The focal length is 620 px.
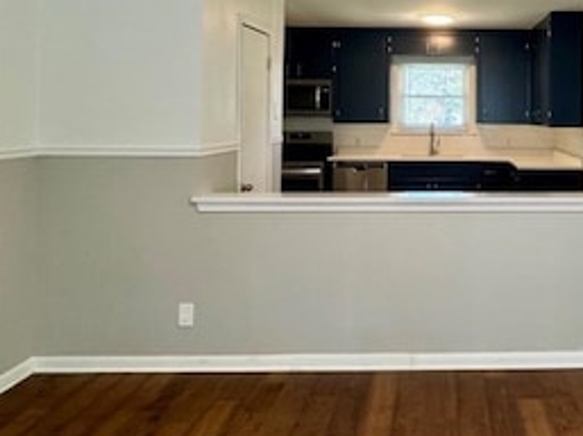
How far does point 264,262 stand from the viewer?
3585 millimetres

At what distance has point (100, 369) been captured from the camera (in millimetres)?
3832

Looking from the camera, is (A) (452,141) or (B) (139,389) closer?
(B) (139,389)

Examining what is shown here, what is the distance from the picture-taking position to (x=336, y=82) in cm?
640

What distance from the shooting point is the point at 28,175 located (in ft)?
12.2

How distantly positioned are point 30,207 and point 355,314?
69.7 inches

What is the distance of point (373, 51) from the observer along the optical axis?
6.25 meters

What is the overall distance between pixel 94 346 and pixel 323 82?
137 inches

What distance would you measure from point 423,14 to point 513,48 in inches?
45.6

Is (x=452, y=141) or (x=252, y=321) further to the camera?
(x=452, y=141)

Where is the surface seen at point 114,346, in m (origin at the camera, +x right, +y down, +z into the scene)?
(-0.85, 0.62, 3.82)

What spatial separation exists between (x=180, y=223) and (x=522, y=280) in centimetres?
186

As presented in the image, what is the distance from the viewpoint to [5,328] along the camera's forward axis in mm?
3680

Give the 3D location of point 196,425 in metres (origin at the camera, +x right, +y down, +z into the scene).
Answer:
(-0.35, 0.86, 3.12)

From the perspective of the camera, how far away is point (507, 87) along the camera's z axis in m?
5.90

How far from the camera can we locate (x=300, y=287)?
3.56 metres

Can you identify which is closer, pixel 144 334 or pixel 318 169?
pixel 144 334

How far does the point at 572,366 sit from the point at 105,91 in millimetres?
2908

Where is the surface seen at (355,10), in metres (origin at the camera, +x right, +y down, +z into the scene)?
(0.55, -1.84, 5.34)

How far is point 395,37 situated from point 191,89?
10.7 ft

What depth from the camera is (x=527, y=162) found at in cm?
556
